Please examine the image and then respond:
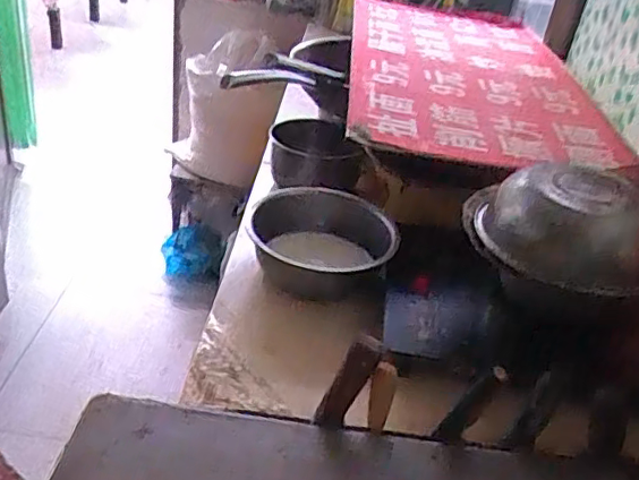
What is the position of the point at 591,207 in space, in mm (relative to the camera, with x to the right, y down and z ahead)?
(302, -36, 731)

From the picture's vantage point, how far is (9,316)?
7.149 ft

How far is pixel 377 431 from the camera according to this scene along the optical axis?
0.695 m

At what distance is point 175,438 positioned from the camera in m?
0.651

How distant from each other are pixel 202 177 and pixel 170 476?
67.89 inches

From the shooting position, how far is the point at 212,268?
2.145 metres

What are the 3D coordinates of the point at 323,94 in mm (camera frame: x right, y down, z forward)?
(7, -261, 1183)

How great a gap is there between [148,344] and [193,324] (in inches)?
6.59

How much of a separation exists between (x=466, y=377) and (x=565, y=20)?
5.520ft

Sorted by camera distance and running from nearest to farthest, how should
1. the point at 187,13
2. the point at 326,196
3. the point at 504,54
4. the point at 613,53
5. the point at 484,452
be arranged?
1. the point at 484,452
2. the point at 326,196
3. the point at 504,54
4. the point at 613,53
5. the point at 187,13

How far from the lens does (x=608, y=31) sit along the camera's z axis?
1461mm

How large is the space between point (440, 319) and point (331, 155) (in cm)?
35.9

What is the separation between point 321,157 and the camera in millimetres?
1051

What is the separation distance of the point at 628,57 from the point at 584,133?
0.512m

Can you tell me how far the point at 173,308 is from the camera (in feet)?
7.168

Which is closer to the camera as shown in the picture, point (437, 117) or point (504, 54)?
point (437, 117)

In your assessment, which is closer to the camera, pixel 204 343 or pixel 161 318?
pixel 204 343

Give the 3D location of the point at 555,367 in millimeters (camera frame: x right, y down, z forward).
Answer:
(263, 142, 735)

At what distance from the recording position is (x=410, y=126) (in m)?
1.030

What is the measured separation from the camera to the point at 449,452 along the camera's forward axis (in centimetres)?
67.2

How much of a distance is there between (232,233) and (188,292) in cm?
24.4

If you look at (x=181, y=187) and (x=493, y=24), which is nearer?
(x=493, y=24)

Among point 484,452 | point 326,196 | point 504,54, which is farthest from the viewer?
point 504,54
